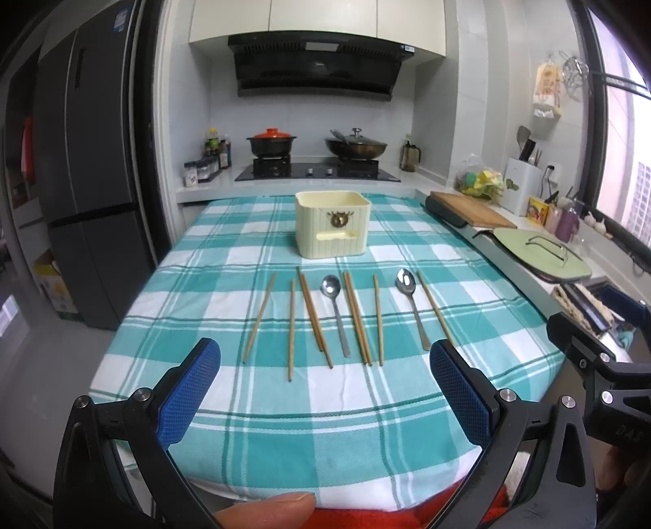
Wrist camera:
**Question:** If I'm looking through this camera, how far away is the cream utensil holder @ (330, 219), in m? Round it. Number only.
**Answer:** 0.52

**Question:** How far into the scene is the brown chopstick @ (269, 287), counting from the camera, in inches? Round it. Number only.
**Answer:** 18

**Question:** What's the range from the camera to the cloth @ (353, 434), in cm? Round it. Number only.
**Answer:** 24

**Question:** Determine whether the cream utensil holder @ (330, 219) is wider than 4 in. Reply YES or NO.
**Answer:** YES.

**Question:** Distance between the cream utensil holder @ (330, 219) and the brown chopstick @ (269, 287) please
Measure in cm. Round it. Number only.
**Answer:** 19

